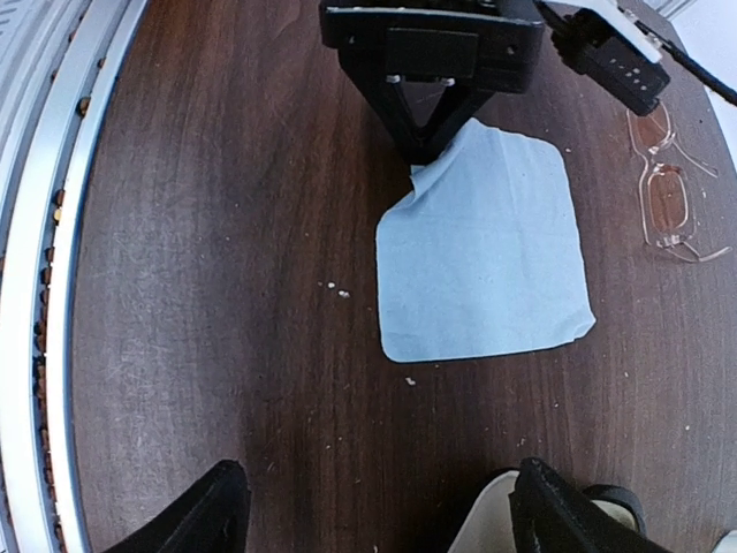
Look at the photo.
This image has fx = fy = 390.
If you measured from the camera, would the surface at (522, 440) or the surface at (682, 271) be closer?
[A] the surface at (682, 271)
[B] the surface at (522, 440)
Answer: B
Guess how far the surface at (349, 463) is from the lens.
[A] 159 mm
[B] 43 mm
[C] 82 mm
[D] 22 mm
Answer: A
does the surface at (81, 243) sit closer to the lens than the surface at (622, 463) does
[A] Yes
[B] No
Answer: A
How much distance lies between the surface at (522, 440) and the surface at (349, 463), point to point?
[A] 58 mm
[B] 95 mm
Answer: B
Checking: how far is the surface at (71, 423) from my camera right now?
[A] 61 mm
[B] 125 mm
Answer: B
How far into the scene is the surface at (470, 362), counting from the camera?
[A] 187 mm
[B] 376 mm
Answer: A
